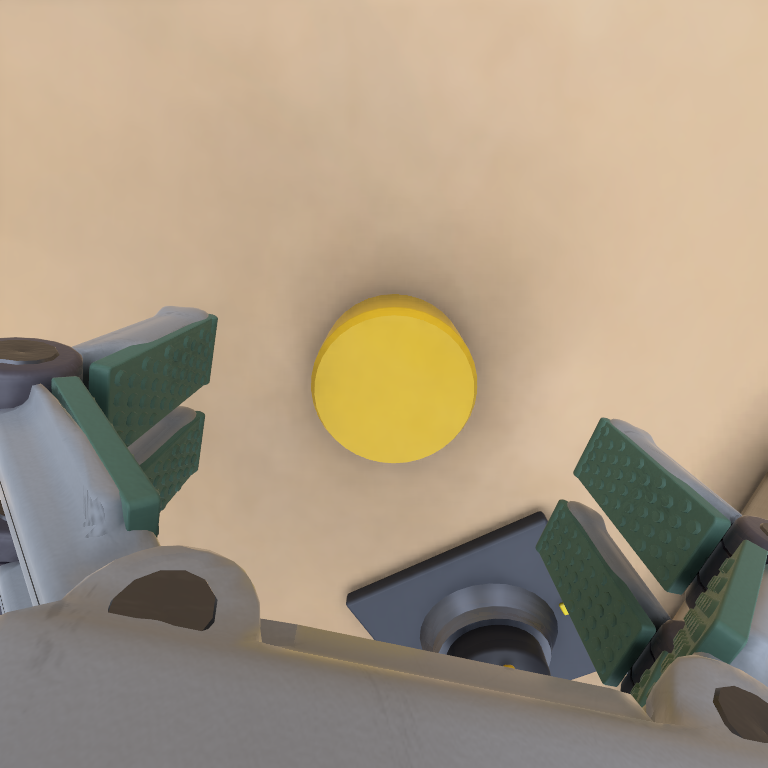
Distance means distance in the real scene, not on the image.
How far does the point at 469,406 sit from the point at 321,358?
5.4cm

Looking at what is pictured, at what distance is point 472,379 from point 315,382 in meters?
0.054

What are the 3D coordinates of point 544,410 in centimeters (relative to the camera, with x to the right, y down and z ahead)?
(6.9, 1.1, 18.2)

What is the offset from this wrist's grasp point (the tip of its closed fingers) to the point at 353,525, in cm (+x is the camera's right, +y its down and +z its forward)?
(-1.8, 5.1, 7.8)

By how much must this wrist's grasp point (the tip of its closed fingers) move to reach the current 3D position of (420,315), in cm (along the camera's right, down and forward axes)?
(0.9, -4.1, 1.1)

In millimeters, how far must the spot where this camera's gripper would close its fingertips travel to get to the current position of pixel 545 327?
85

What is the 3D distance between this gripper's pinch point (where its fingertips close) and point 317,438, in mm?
69

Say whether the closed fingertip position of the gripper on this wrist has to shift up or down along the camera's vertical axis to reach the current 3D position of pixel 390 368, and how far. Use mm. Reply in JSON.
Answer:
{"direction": "up", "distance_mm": 23}

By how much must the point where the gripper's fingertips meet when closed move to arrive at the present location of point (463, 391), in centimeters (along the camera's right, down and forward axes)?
(2.5, -1.5, 1.9)

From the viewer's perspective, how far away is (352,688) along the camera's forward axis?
31mm

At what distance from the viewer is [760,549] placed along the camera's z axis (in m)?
0.075

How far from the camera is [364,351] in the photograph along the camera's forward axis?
5.59 inches

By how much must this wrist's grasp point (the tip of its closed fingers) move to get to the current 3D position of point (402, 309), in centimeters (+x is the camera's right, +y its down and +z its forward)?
(0.3, -4.3, 1.2)

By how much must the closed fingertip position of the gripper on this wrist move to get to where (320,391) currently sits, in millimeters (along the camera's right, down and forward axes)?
(-25, -15, 20)

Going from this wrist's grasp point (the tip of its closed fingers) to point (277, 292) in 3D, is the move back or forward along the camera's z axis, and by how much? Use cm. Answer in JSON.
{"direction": "forward", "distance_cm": 3.7}

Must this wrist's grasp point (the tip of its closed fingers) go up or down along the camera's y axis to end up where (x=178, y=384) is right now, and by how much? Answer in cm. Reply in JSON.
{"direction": "up", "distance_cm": 1.8}

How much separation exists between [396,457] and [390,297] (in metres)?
0.060

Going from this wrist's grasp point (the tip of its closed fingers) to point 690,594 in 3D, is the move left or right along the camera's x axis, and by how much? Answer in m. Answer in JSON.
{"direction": "right", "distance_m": 0.061}

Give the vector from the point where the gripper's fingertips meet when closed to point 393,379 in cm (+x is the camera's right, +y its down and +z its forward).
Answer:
(0.0, -1.9, 1.8)

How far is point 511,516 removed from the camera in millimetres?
203
